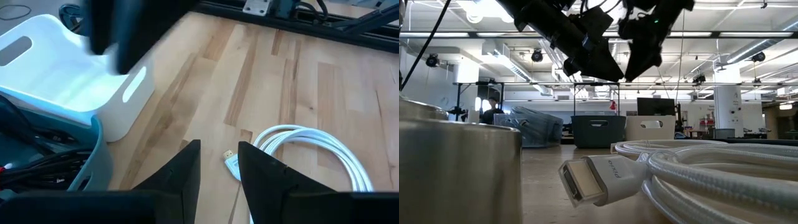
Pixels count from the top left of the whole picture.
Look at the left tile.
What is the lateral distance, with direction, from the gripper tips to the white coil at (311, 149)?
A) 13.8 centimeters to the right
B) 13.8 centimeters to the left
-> A
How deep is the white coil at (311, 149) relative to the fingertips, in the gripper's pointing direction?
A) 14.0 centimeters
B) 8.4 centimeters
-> A
